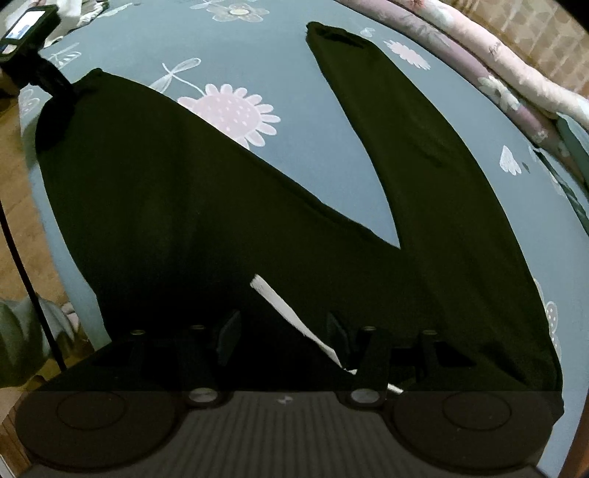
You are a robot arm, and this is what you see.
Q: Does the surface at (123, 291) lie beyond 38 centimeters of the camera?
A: No.
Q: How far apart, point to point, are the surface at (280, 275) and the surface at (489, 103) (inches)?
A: About 33.6 inches.
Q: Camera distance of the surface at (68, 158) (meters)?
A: About 0.237 meters.
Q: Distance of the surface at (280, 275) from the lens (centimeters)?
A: About 23.2 centimeters.
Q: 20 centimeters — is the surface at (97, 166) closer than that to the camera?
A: No.
